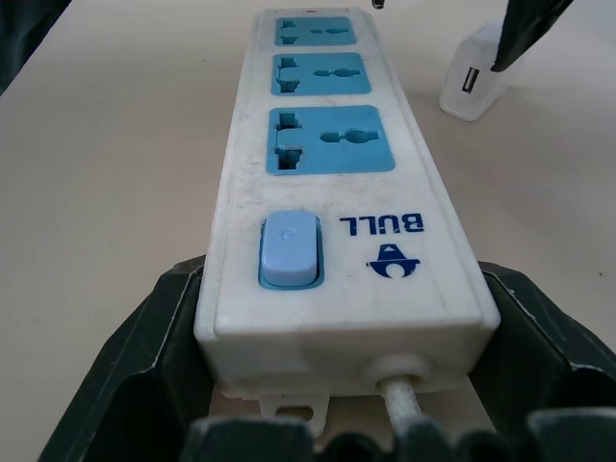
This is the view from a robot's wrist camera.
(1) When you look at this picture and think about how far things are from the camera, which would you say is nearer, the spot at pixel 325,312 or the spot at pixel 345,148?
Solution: The spot at pixel 325,312, by the look of it.
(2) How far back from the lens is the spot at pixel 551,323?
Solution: Close to 6.2 cm.
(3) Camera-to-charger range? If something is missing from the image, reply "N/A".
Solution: The camera is 17.4 cm from the charger.
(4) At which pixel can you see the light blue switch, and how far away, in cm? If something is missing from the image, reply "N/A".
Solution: 290,249, 7.0 cm
